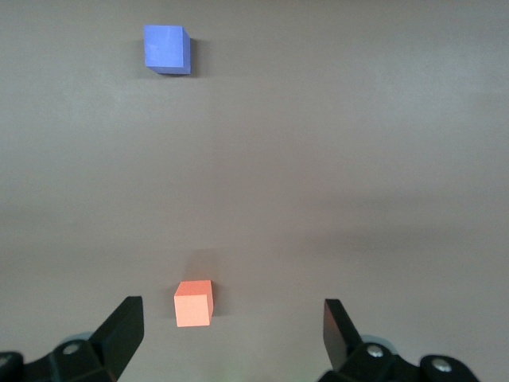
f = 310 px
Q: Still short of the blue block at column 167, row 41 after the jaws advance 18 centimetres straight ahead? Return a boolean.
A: True
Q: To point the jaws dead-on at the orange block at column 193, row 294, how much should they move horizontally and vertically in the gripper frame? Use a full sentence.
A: Aligning the claw with the orange block at column 193, row 294 in the gripper's frame takes 10.1 centimetres left and 17.3 centimetres down.
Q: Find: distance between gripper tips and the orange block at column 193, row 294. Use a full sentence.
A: Right now, the orange block at column 193, row 294 is 43.1 centimetres from the gripper tips.
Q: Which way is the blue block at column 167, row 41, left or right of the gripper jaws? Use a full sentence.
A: Measured against the claw, the blue block at column 167, row 41 lies left.
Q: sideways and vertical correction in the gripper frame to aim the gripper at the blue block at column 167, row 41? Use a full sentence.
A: Aligning the claw with the blue block at column 167, row 41 in the gripper's frame takes 12.4 centimetres left and 25.5 centimetres up.
